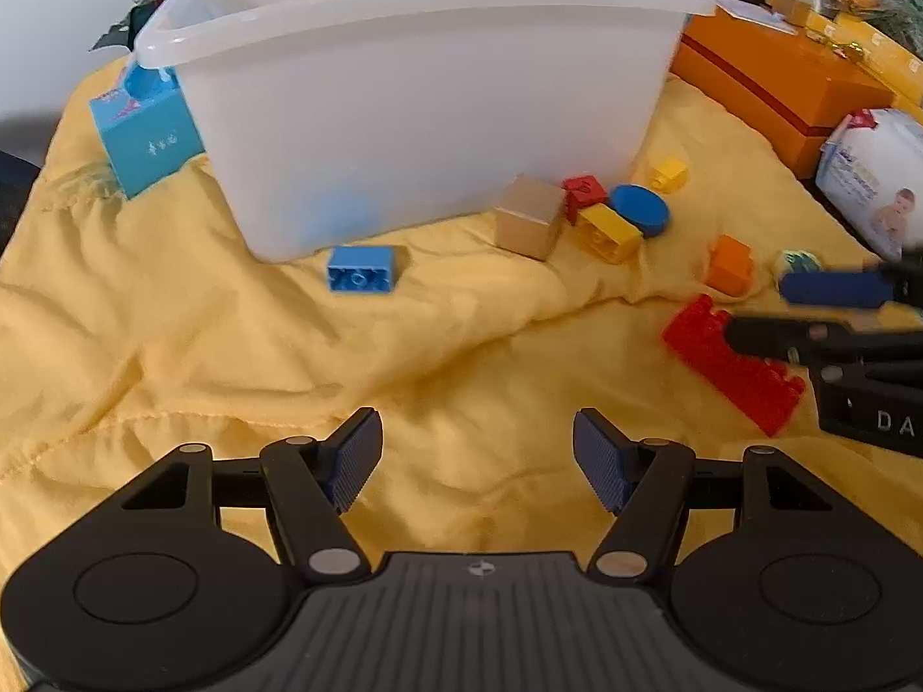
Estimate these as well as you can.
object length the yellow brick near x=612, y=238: 37 mm
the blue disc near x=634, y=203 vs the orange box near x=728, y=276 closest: the orange box
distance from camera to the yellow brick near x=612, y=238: 243 mm
